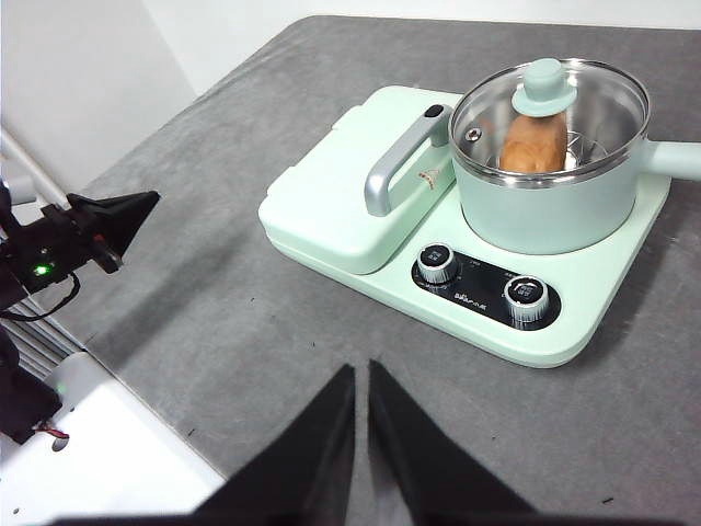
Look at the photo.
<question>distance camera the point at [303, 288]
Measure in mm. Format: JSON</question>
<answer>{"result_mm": 562}</answer>
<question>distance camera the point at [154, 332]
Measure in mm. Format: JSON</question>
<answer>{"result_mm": 586}</answer>
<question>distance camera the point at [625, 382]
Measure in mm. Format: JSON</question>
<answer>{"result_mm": 397}</answer>
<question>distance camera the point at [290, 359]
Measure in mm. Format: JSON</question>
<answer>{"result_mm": 504}</answer>
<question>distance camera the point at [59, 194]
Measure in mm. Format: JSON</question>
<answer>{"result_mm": 1439}</answer>
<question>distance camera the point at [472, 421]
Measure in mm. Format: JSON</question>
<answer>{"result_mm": 412}</answer>
